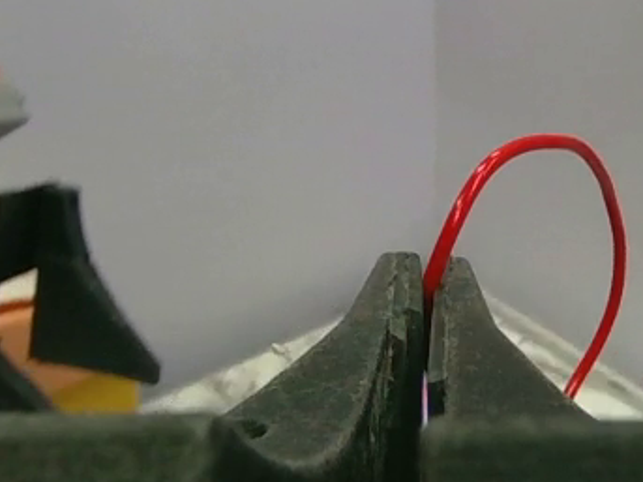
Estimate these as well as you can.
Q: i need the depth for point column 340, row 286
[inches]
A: In this image, the depth of point column 340, row 286 is roughly 45.9in.
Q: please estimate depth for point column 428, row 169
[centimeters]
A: The estimated depth of point column 428, row 169 from the camera is 117.1cm.
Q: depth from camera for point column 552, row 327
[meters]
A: Point column 552, row 327 is at a depth of 1.058m.
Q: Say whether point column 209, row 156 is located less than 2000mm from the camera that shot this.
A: Yes.
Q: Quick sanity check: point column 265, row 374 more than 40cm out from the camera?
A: Yes.
